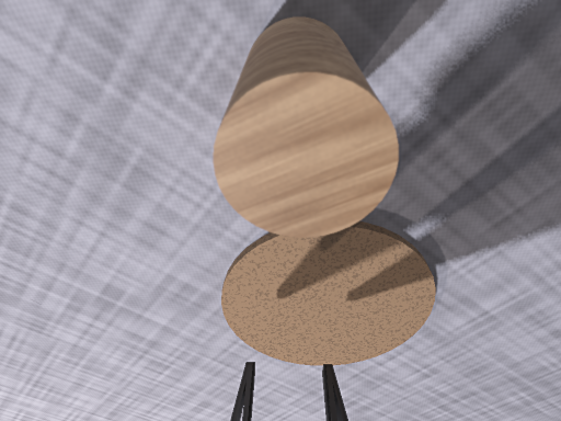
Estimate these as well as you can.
Give me the depth of the coaster near 328,295. Write numbers in words. -> One hundred forty-one millimetres
The spot at 27,368 further away than the cylinder near 304,135? -> Yes
Of the two, the spot at 67,27 and the spot at 119,341, which is closest to the camera? -> The spot at 67,27
How far off is the spot at 183,325 from whoever took this picture? Write numbers in words. -> One hundred sixty-one millimetres
Determine the distance from the coaster near 328,295 to the cylinder near 304,135. Write numbers in words. -> One hundred two millimetres
What distance is the spot at 144,44 from the camera at? Write numbers in words. -> Ninety-one millimetres
Depth of the spot at 408,228 from the viewer? Write numbers in words. -> One hundred twenty-five millimetres
What's the camera depth reading for the spot at 510,246? Write numbers in words. -> One hundred twenty-nine millimetres
